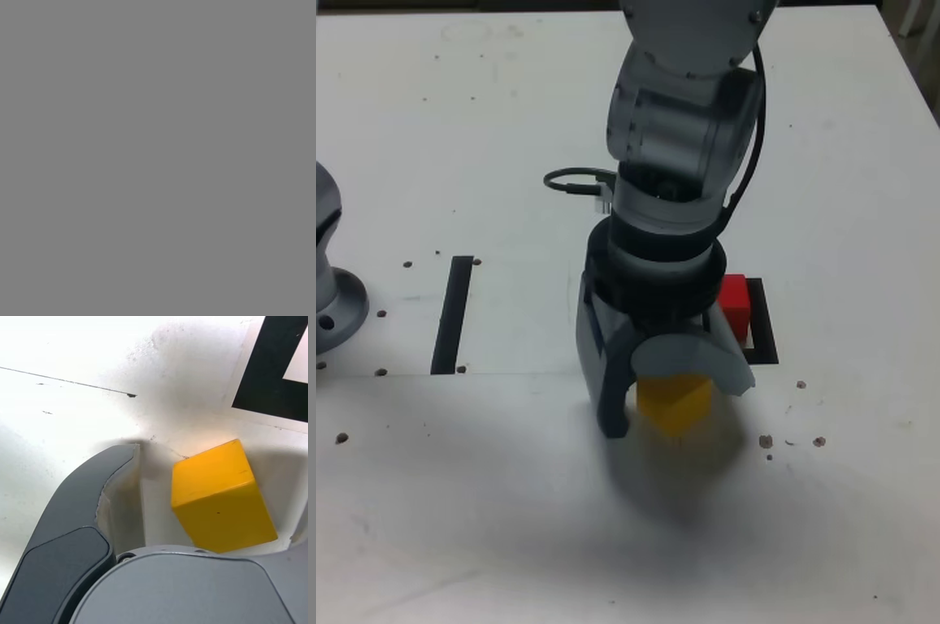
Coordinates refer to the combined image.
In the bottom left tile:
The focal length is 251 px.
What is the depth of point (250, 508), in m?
0.11
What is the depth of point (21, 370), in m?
0.14
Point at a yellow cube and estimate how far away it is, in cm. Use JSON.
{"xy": [222, 499], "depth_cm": 11.4}
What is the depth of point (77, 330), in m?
0.12
